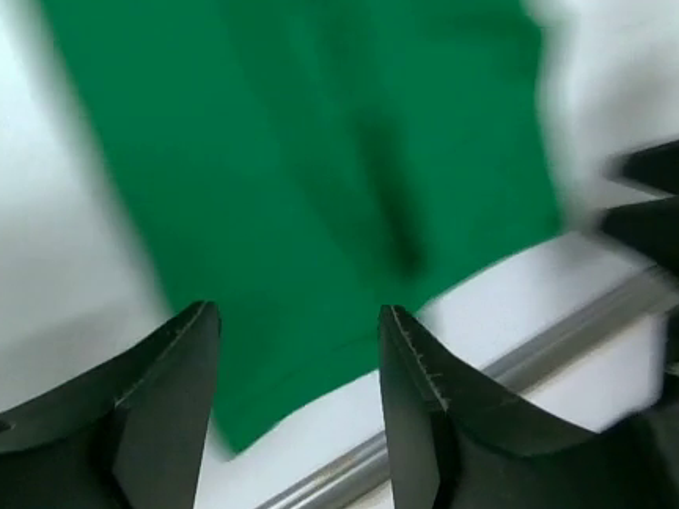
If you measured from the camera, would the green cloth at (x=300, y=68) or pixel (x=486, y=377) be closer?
Pixel (x=486, y=377) sits closer.
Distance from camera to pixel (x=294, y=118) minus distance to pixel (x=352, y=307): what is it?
Looks like -4.1 cm.
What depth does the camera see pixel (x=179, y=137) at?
20.2 cm or so.
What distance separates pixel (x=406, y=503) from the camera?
Pixel (x=406, y=503) sits about 10.6 cm away.
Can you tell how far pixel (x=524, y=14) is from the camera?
It's roughly 26.9 cm from the lens.
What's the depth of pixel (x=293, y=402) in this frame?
It's 26.4 cm away.
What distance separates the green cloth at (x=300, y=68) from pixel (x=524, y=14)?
My estimate is 11.4 cm.
